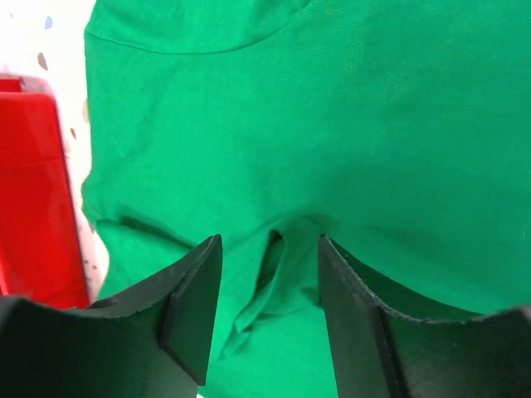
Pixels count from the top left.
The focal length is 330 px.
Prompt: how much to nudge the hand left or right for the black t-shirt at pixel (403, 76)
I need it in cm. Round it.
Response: I can't tell, because I don't see any black t-shirt.

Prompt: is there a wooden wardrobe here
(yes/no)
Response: no

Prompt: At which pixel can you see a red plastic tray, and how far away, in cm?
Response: (33, 207), 30 cm

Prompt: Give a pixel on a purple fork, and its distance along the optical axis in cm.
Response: I don't see any purple fork in this image.

